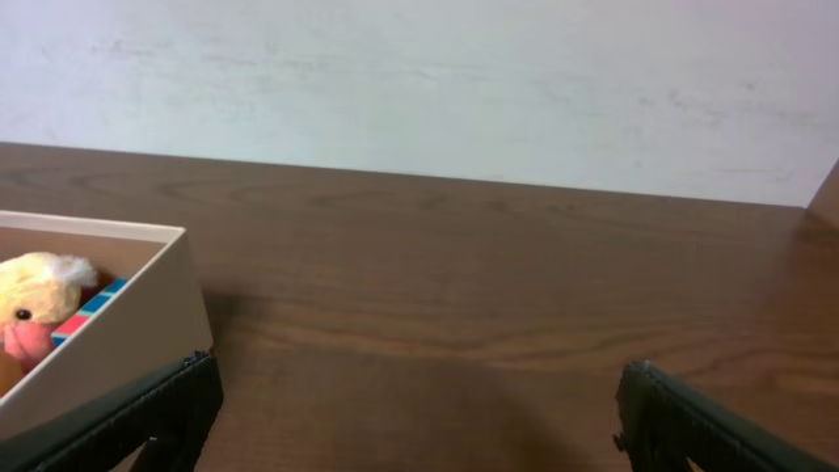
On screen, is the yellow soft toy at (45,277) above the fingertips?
Yes
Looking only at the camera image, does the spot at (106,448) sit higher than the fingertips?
No
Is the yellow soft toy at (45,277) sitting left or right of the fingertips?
Left
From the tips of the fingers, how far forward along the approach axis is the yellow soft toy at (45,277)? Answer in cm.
13.7 cm
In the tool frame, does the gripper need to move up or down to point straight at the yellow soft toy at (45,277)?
Down
